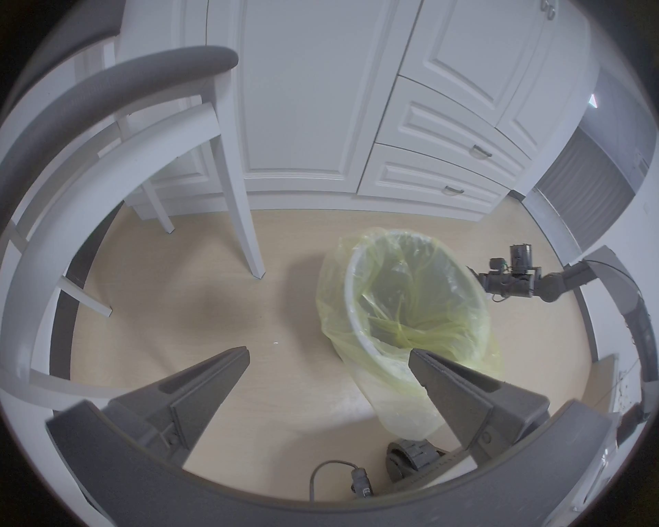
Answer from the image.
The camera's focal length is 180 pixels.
Q1. How far away does the spot at pixel (226,233) sit from the point where this was shot, in inches? No need to be exact.
A1. 20 inches.

Q2. How far away does the spot at pixel (336,255) sit from the point where this was shot, in inches? No need to be exact.
A2. 10 inches.

Q3. How far away does the spot at pixel (455,247) sit from the point where this was shot, in inches? No need to be exact.
A3. 26 inches.

